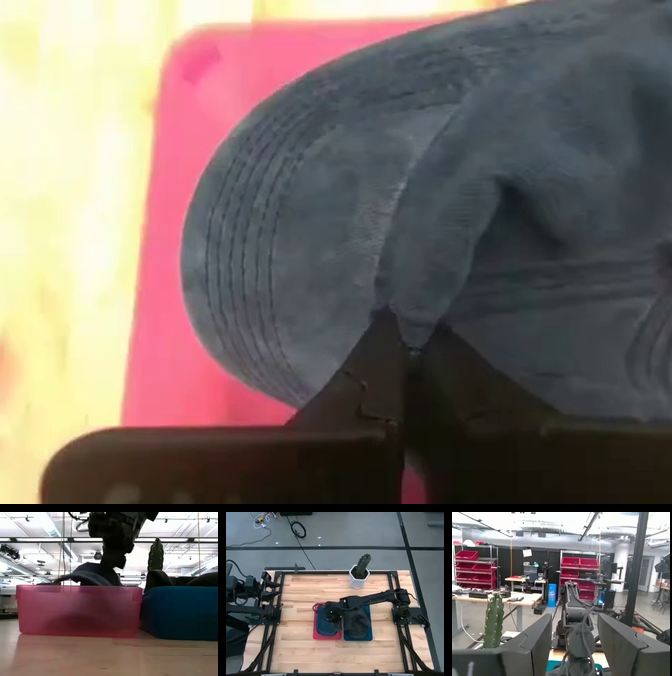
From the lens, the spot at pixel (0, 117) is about 28.5 cm away.
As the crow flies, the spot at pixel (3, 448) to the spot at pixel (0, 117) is 19.5 cm.
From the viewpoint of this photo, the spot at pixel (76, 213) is 26.4 cm away.
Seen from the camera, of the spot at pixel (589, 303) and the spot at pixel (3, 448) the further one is the spot at pixel (3, 448).
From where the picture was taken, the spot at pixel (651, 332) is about 11.1 cm away.
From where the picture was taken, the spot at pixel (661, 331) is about 11.1 cm away.
